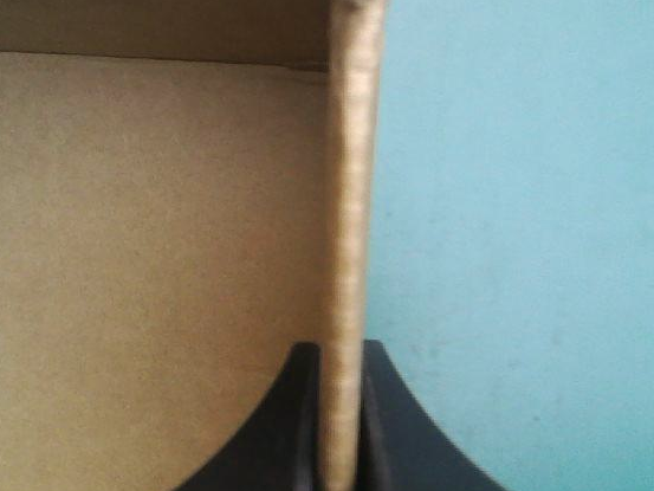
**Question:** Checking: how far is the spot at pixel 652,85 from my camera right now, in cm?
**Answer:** 30.3 centimetres

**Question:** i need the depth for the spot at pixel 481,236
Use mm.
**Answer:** 295 millimetres

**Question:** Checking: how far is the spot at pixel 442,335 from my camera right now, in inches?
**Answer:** 11.5 inches

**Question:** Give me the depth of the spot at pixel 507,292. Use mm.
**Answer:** 294 millimetres

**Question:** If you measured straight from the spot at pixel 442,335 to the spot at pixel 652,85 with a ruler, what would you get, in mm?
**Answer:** 170 millimetres

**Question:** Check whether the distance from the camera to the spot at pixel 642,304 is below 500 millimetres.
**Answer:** Yep

